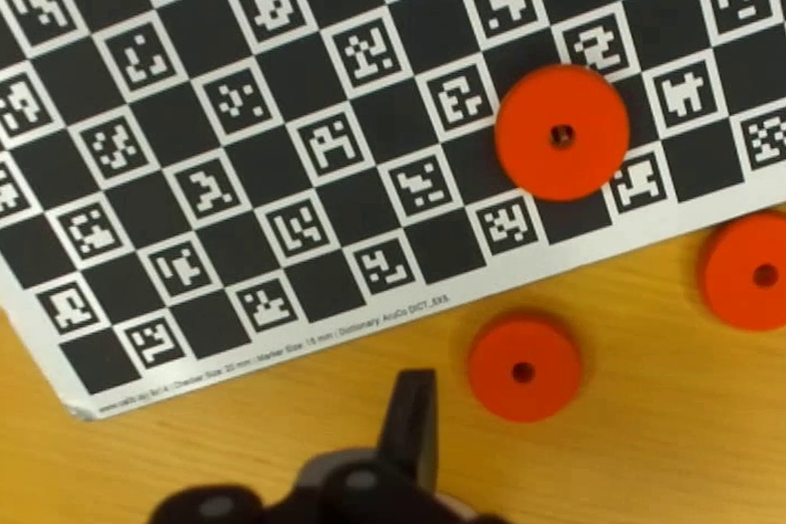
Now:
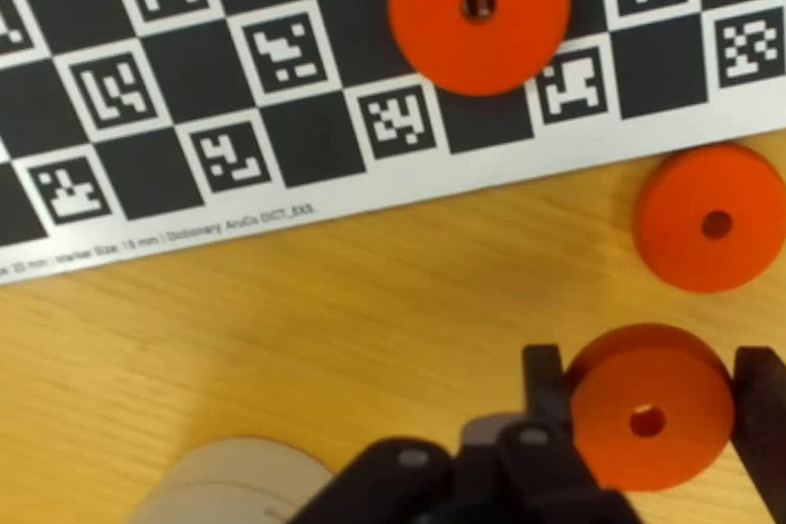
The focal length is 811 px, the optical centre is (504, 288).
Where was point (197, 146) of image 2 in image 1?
[359, 261]
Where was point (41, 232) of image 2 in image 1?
[246, 339]
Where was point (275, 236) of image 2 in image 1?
[420, 322]
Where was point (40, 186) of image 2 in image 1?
[245, 304]
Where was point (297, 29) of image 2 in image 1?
[428, 167]
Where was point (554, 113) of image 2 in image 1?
[625, 204]
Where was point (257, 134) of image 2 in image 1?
[402, 247]
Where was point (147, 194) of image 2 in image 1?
[323, 301]
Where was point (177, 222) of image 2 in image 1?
[346, 320]
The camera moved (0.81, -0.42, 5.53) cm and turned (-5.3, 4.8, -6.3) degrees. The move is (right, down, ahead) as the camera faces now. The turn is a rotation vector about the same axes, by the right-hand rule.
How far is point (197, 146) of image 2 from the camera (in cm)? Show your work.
In image 1: (359, 261)
Lens distortion: small
Without the rotation = (359, 261) rotated by (5.3, -4.8, 6.3) degrees = (294, 164)
Shift in x = 294 - 197 = 97 px
Pixels from centre = 294 - 504 = -210 px
Depth = (focal length * move right - pixels from centre * move ahead) / shift = (811 * 0.81 - (-210) * 5.53) / 97 = (656.91 - (-1161.3)) / 97 = 1818.21 / 97 = 18.7 cm
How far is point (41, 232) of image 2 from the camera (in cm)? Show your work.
In image 1: (246, 339)
Lens distortion: small
Without the rotation = (246, 339) rotated by (5.3, -4.8, 6.3) degrees = (169, 231)
Shift in x = 169 - 41 = 128 px
Pixels from centre = 169 - 504 = -335 px
Depth = (focal length * move right - pixels from centre * move ahead) / shift = (811 * 0.81 - (-335) * 5.53) / 128 = (656.91 - (-1852.55)) / 128 = 2509.46 / 128 = 19.6 cm
